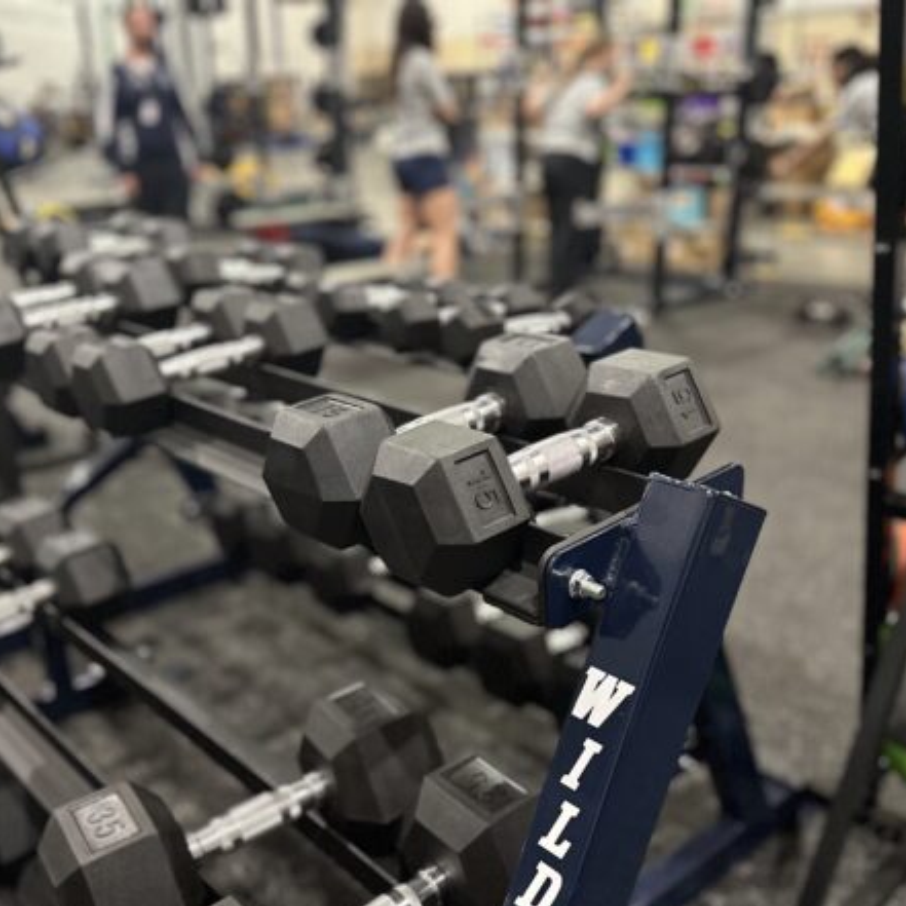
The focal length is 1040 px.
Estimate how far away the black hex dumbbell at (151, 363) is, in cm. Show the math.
Edges: (68, 377), (266, 346)
Real span: about 23.2 cm
Span in pixels = sqrt((266 - 68)^2 + (377 - 346)^2) = 200 px
Distance = focal length * real span / span in pixels = 1040 * 23.2 / 200 = 120.6 cm
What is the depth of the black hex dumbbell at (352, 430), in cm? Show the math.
Edges: (307, 537), (550, 336)
Real span: about 24.6 cm
Span in pixels = sqrt((550 - 307)^2 + (537 - 336)^2) = 315 px
Distance = focal length * real span / span in pixels = 1040 * 24.6 / 315 = 81.2 cm
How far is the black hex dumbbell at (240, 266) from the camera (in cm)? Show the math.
Edges: (167, 261), (314, 256)
Real span: about 23.0 cm
Span in pixels = sqrt((314 - 167)^2 + (261 - 256)^2) = 147 px
Distance = focal length * real span / span in pixels = 1040 * 23.0 / 147 = 162.7 cm
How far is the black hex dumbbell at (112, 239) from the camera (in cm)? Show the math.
Edges: (13, 256), (190, 229)
Real span: about 31.6 cm
Span in pixels = sqrt((190 - 13)^2 + (256 - 229)^2) = 179 px
Distance = focal length * real span / span in pixels = 1040 * 31.6 / 179 = 183.6 cm
